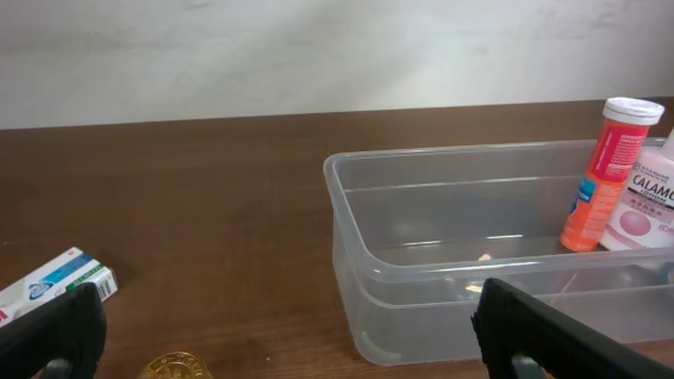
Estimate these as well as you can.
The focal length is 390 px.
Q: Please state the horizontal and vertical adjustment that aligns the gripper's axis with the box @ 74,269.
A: Aligning the claw with the box @ 74,269 in the gripper frame takes 17.2 cm left and 13.4 cm down.
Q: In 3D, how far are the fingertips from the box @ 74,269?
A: Around 27.2 cm to the box @ 74,269.
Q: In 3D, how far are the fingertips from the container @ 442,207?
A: Around 27.9 cm to the container @ 442,207.
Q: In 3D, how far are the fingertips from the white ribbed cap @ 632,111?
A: Around 33.6 cm to the white ribbed cap @ 632,111.
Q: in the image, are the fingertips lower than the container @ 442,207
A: Yes.
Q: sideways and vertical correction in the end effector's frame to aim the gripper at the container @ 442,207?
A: The alignment correction needed for the container @ 442,207 in gripper coordinates is 13.1 cm right and 11.1 cm down.
